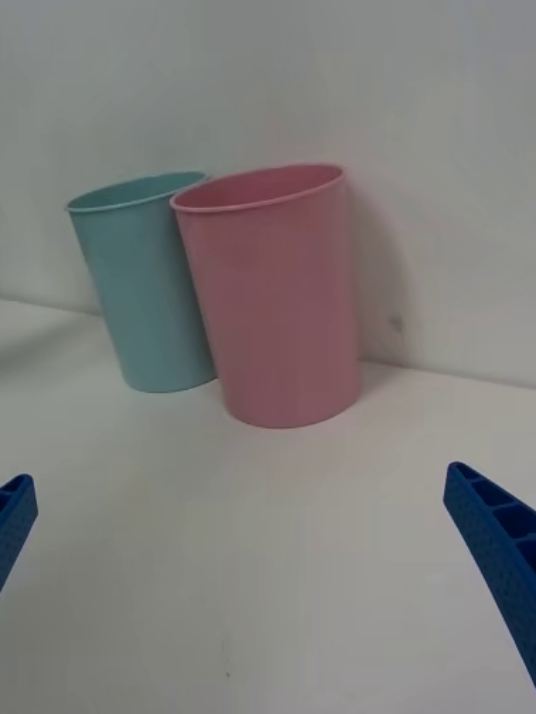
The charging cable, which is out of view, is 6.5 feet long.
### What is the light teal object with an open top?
It is a tapered, open-topped container that looks like a small bin.

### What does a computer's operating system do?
It manages the computer's hardware and lets other programs run.

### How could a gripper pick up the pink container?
Pinch its rim from above

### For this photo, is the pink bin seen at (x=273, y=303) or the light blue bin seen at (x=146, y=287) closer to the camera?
The pink bin.

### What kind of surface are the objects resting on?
They are resting on a plain white surface in front of a white wall.

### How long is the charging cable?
The charging cable is 6.5 feet long.

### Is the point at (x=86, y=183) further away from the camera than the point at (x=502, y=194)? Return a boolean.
True

